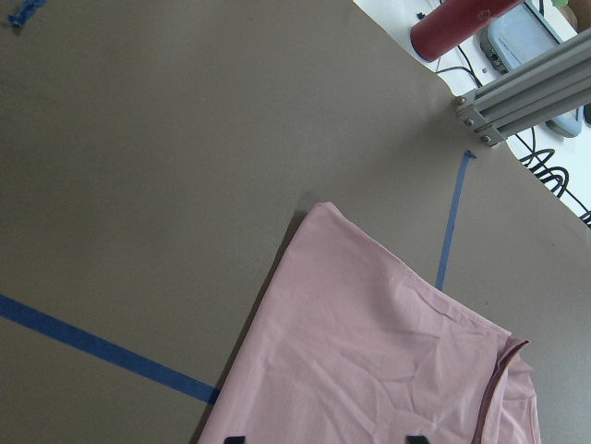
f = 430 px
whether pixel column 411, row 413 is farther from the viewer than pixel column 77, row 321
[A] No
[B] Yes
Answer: B
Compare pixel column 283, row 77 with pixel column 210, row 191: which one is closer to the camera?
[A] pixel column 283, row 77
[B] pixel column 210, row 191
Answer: B
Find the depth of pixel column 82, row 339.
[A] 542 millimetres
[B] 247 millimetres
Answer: B
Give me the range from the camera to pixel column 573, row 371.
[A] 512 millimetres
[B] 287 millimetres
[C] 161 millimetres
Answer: A
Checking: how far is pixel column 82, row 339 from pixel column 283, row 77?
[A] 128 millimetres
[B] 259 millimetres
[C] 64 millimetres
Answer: B
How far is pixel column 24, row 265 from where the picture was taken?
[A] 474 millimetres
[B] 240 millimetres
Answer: B
